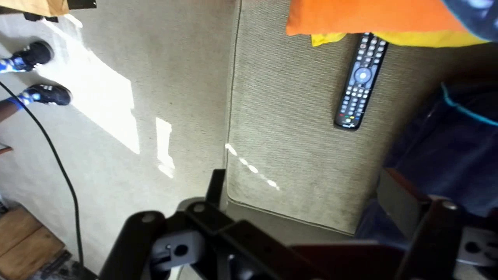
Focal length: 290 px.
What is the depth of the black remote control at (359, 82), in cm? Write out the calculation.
True span ≈ 4.6 cm
Edge pixels: (347, 78), (373, 87)
Apparent span = √((373 - 347)² + (87 - 78)²) = 28 px
Depth = focal length · true span / apparent span = 290 · 4.6 / 28 = 47.6 cm
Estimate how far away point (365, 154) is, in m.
0.58
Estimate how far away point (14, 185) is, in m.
2.19
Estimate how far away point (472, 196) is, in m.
0.41
